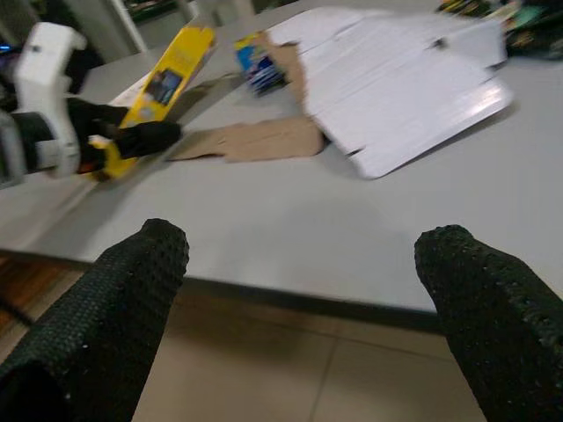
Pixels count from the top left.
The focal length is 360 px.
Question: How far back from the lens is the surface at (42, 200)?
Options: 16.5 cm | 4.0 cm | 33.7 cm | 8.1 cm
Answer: 33.7 cm

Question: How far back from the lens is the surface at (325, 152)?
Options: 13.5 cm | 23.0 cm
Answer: 23.0 cm

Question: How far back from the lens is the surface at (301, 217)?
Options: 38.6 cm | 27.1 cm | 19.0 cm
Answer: 19.0 cm

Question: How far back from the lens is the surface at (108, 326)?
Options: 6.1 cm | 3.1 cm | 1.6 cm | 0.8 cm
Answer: 6.1 cm

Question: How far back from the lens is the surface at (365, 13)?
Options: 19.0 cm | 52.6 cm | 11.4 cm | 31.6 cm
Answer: 31.6 cm

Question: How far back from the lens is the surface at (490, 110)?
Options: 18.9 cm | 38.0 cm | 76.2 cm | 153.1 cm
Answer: 18.9 cm

